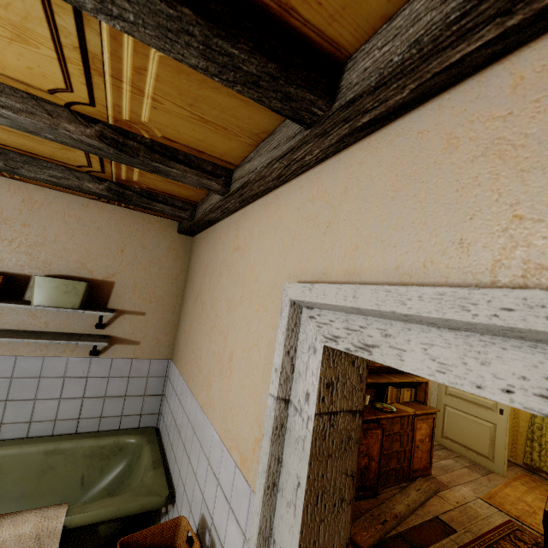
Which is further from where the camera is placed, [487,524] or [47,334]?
[487,524]

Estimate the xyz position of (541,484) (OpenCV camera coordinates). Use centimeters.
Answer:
(417, 328, 427)

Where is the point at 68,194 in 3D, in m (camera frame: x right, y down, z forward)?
(-1.87, -0.72, 2.50)

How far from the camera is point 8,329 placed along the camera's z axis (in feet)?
7.50

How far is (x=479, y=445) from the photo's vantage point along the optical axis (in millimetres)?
4605

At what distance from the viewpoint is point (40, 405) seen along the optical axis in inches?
93.7

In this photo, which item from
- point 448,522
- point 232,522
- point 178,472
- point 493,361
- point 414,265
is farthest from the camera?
point 448,522

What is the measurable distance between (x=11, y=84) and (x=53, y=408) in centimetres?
253

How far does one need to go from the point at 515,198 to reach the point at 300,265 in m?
0.68

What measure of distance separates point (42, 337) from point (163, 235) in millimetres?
1333

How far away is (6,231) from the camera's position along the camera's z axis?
2.29 m

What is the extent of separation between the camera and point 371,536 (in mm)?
2752

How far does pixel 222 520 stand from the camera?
130 cm

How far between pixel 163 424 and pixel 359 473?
7.95 feet

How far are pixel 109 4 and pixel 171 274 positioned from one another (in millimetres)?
2514

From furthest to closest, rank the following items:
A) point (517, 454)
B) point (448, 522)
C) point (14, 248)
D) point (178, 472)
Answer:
1. point (517, 454)
2. point (448, 522)
3. point (14, 248)
4. point (178, 472)

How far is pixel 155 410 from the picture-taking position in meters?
2.83

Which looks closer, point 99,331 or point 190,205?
point 190,205

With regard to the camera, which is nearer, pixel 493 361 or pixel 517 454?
pixel 493 361

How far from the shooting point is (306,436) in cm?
89

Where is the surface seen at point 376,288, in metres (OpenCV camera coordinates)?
(0.25, 0.04, 0.68)

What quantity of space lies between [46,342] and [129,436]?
117 cm

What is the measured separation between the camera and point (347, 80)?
2.46 ft
